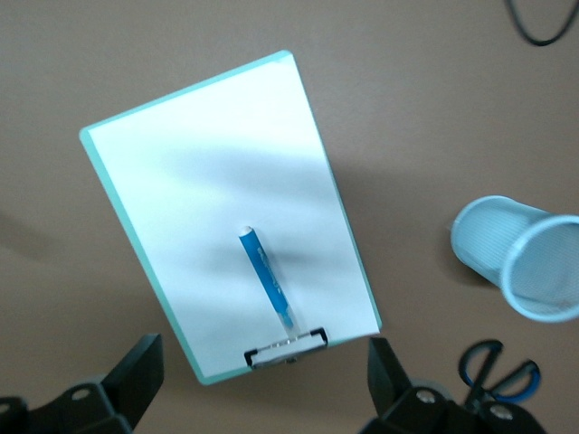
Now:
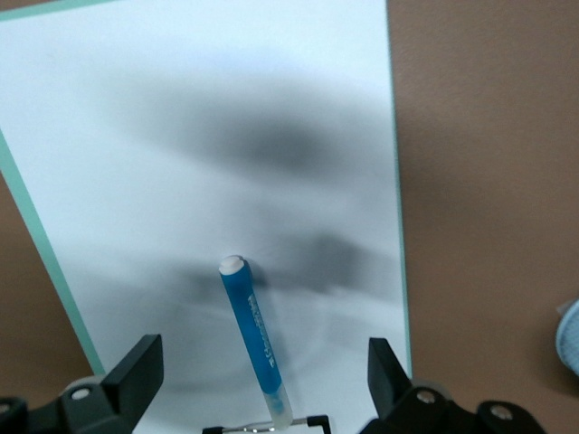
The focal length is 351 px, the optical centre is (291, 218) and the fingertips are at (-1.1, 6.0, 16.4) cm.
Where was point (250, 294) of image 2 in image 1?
[258, 246]
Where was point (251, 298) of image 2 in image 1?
[260, 249]
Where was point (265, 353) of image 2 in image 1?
[274, 284]
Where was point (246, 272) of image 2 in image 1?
[254, 234]
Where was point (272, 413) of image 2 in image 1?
[285, 328]
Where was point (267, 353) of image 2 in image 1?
[275, 285]
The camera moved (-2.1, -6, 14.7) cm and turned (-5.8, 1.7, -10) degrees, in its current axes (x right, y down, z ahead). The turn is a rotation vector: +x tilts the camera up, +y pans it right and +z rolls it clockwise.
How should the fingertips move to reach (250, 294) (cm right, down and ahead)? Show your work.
Same point in image 1: (258, 246)
Lens distortion: small
With the camera's turn undone = (258, 246) rotated by (5.8, -1.7, 10) degrees = (246, 204)
Disparity in y = 204 - 294 = -90 px
Pixels from centre = 204 - 218 = -14 px
Depth = (focal length · move down - pixels from centre · move ahead) / disparity = (351 · (-6) - (-14) · 14.7) / (-90) = (-2106 - (-205.8)) / (-90) = -1900.2 / (-90) = 21.1 cm
Right of the camera = (x - centre x) · depth / focal length = (250 - 291) · 21.1 / 351 = -2.5 cm
Down from the camera = (y - centre y) · depth / focal length = (294 - 218) · 21.1 / 351 = 4.6 cm
From the fingertips = (right, down, depth) - fingertips = (-2.5, 4.6, 21.1) - (-1.1, 6.0, 16.4) = (-1.4, -1.4, 4.7) cm
Between the fingers? no
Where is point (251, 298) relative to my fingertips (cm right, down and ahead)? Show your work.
Same point in image 1: (260, 249)
Lens distortion: small
With the camera's turn undone = (260, 249) rotated by (5.8, -1.7, 10) degrees = (248, 207)
Disparity in y = 207 - 298 = -91 px
Pixels from centre = 207 - 218 = -11 px
Depth = (focal length · move down - pixels from centre · move ahead) / disparity = (351 · (-6) - (-11) · 14.7) / (-91) = (-2106 - (-161.7)) / (-91) = -1944.3 / (-91) = 21.4 cm
Right of the camera = (x - centre x) · depth / focal length = (251 - 291) · 21.4 / 351 = -2.4 cm
Down from the camera = (y - centre y) · depth / focal length = (298 - 218) · 21.4 / 351 = 4.9 cm
From the fingertips = (right, down, depth) - fingertips = (-2.4, 4.9, 21.4) - (-1.1, 6.0, 16.4) = (-1.3, -1.1, 5.0) cm
Between the fingers? no
